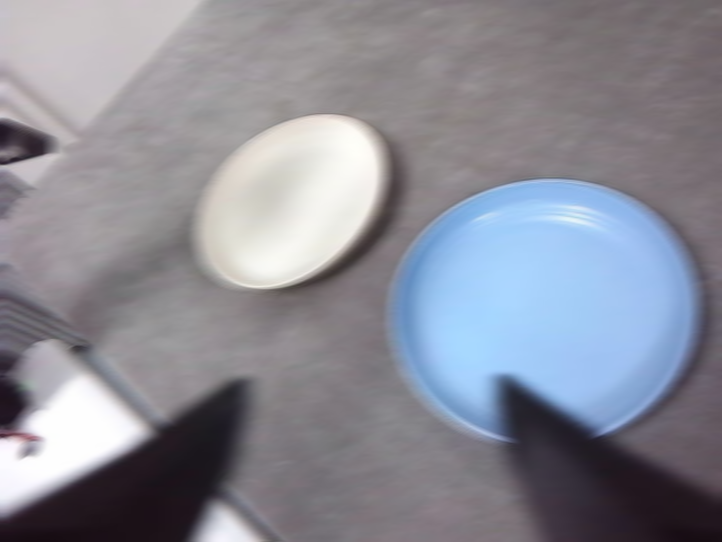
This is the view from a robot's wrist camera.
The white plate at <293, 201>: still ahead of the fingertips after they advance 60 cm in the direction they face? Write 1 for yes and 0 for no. 0
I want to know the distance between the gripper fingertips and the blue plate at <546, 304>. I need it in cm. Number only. 27.5
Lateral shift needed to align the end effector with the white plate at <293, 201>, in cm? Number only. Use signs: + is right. -7.7
